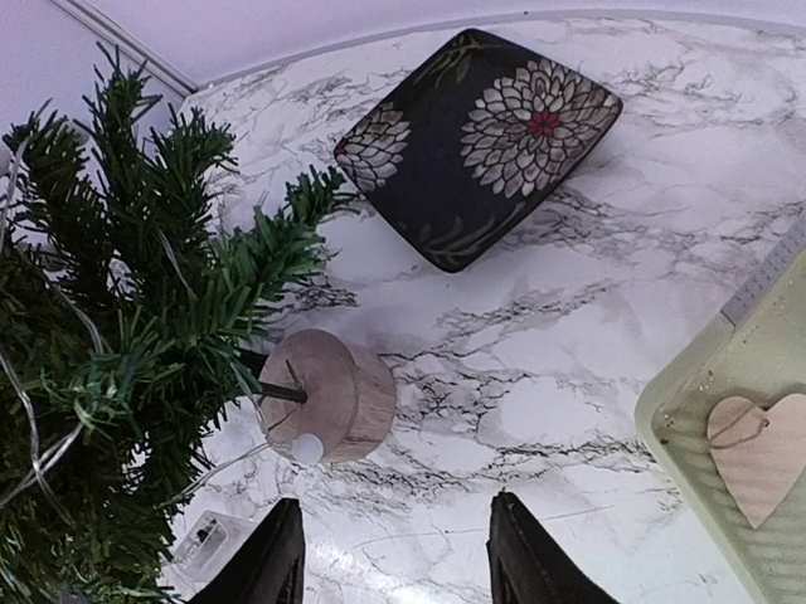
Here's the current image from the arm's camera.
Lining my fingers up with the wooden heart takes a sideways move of 208 mm to the right.
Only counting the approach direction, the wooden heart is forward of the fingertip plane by 61 mm.
